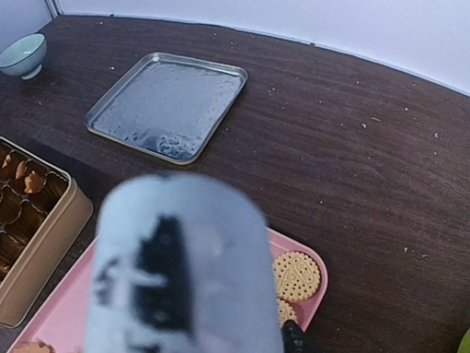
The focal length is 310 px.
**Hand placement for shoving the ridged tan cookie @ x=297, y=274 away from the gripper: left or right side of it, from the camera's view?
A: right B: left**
B: left

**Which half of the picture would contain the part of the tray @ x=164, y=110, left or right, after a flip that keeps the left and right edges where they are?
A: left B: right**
A: left

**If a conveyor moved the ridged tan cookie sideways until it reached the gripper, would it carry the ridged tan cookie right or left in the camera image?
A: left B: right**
A: left

